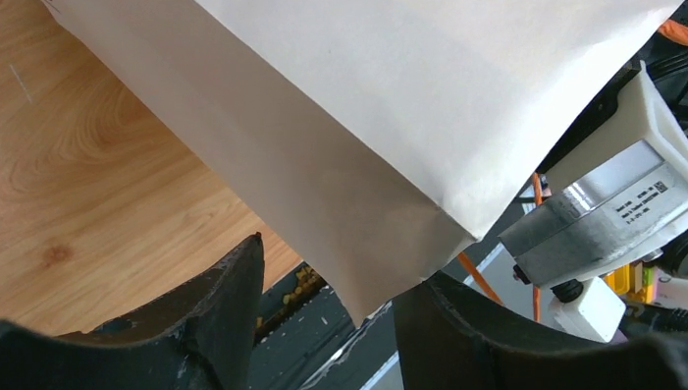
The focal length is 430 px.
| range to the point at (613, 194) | 12.2 cm |
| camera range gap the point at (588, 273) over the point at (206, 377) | 5.3 cm |
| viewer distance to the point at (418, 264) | 10.0 cm |
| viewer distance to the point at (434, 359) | 8.6 cm |
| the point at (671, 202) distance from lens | 12.1 cm |
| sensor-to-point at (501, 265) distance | 53.4 cm |
